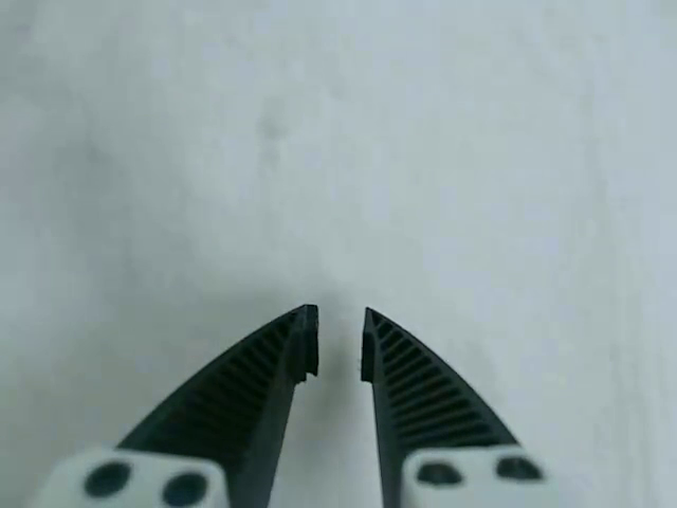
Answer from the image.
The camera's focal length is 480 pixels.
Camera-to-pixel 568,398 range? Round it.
Approximately 13 centimetres.

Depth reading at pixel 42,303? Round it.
Approximately 14 centimetres.

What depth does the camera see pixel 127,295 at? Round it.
Approximately 14 centimetres.

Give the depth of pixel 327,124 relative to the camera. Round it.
Approximately 15 centimetres.

